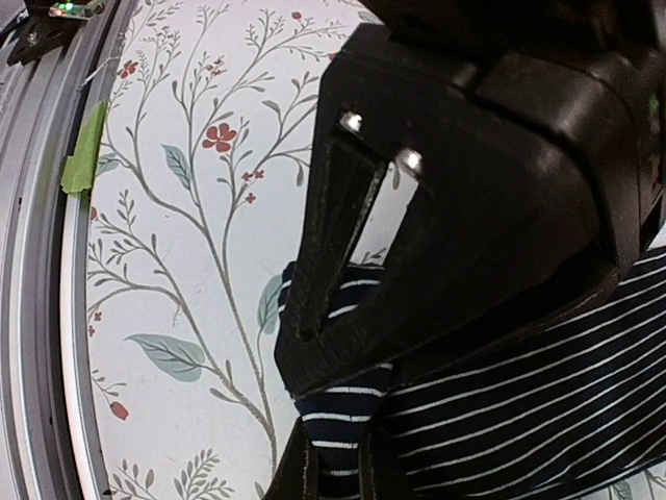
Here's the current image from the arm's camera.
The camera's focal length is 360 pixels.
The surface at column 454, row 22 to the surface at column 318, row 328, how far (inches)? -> About 2.9 inches
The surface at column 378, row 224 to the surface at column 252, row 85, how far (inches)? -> About 3.7 inches
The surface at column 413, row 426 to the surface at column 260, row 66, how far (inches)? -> About 6.8 inches
